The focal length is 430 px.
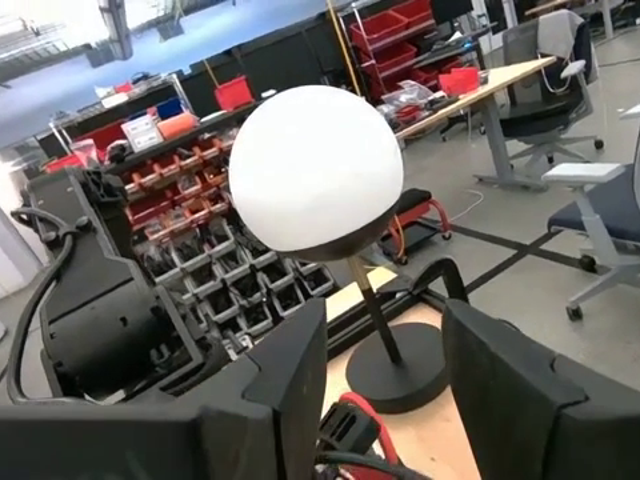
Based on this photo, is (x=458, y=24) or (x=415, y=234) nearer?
(x=415, y=234)

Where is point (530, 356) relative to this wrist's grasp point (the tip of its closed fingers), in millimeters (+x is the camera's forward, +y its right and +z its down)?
(-38, 20, 1)

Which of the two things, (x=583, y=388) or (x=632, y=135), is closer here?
(x=583, y=388)

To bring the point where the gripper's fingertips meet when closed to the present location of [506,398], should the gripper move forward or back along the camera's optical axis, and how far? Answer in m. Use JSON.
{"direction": "back", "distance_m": 0.038}

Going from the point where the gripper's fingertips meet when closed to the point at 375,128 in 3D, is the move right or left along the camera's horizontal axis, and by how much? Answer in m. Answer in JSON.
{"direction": "right", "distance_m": 0.042}

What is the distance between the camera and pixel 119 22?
436.8 cm

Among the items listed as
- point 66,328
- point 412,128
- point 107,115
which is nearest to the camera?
point 66,328

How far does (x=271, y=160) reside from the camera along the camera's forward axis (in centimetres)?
43.8

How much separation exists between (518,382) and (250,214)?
0.41m

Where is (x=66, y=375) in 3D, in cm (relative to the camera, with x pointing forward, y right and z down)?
(24.4, -14.1, 7.5)

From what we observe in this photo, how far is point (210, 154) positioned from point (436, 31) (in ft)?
11.53

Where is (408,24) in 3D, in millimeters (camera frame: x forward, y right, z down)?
(4650, 973, -2354)

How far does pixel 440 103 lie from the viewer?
263.9cm

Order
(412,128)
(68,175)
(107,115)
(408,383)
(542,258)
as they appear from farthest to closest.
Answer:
(107,115) → (412,128) → (542,258) → (408,383) → (68,175)

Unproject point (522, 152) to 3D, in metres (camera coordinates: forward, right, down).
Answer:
(3.214, 1.548, -0.668)

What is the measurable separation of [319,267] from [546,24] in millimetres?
2285

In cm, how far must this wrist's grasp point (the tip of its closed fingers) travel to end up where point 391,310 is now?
62.4

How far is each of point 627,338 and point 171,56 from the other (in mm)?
4788

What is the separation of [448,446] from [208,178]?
1.93m

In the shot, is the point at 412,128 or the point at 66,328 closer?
the point at 66,328

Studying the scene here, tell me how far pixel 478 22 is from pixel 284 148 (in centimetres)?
470.2

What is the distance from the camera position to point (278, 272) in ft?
7.71

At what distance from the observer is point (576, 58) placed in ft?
8.96

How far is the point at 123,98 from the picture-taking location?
356.9 centimetres

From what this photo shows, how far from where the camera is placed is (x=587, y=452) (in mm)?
50

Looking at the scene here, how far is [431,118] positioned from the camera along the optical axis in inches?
95.52

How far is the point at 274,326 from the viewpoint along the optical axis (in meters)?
2.34
